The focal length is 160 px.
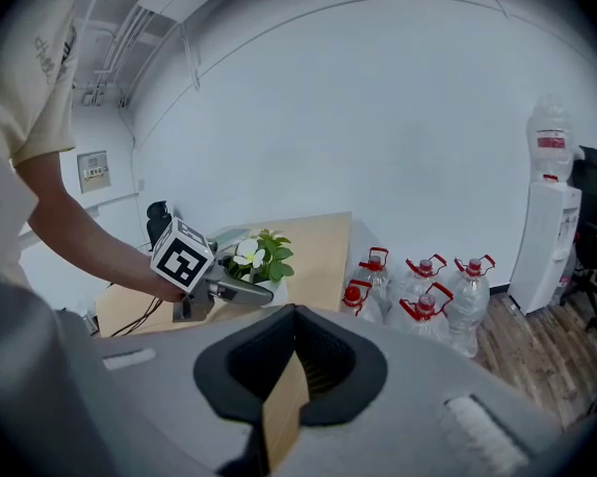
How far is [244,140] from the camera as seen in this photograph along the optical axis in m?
0.921

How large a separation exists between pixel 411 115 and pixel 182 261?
3.363 feet

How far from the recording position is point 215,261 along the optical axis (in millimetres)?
249

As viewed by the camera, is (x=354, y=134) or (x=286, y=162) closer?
(x=354, y=134)

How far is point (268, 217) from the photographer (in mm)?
1078

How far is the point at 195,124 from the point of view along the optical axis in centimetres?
100.1

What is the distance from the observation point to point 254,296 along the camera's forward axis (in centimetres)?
23.8

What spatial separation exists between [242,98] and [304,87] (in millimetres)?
438

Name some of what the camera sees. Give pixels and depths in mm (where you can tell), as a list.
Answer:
- plant [258,256]: 247 mm
- water dispenser [545,218]

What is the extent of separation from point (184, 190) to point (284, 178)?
44.35 inches

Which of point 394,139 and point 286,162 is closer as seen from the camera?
point 394,139

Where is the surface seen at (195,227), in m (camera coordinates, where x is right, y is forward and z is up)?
(-1.075, 1.463, 0.111)

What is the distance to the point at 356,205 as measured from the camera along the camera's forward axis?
83.5cm

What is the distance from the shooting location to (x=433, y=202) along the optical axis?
67.6 cm

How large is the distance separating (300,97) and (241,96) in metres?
0.436

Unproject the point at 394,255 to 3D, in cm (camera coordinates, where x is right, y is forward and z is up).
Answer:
(57.0, 85.2, -10.2)

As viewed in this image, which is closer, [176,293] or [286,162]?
[176,293]

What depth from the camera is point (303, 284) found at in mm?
331
